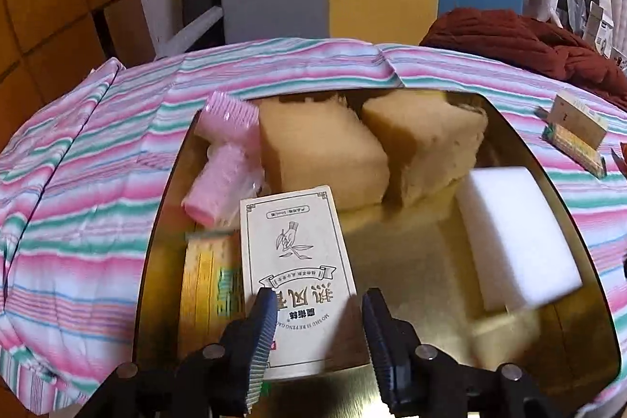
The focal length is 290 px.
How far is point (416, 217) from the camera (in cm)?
21.4
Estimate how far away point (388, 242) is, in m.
0.203
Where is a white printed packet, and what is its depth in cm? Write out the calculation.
Position in the image: (294, 251)
Opposite edges: (244, 294), (351, 272)
Size in the image = √((351 - 244)² + (294 - 272)²) = 109 px
Physical size ≈ 4.9 cm
Distance = focal length × physical size / size in the image = 290 × 4.9 / 109 = 13.0 cm
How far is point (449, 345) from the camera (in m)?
0.156
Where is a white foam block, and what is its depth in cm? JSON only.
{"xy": [522, 258], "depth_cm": 14.0}
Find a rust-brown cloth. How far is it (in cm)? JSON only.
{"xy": [509, 37], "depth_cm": 41.1}
